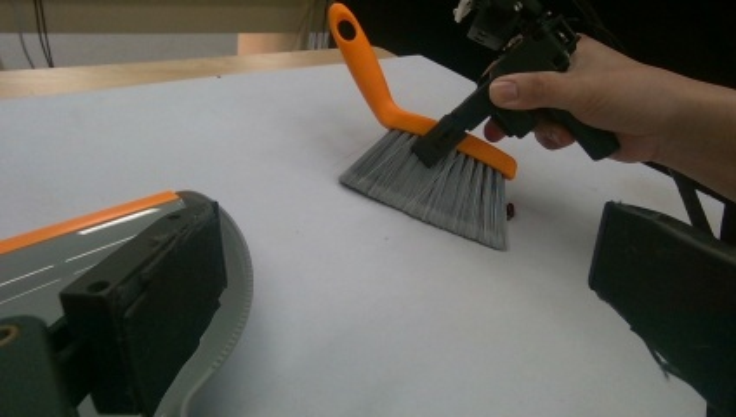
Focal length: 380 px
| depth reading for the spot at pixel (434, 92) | 0.550 m |
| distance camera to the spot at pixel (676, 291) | 0.071 m |
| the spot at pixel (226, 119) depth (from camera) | 0.353 m |
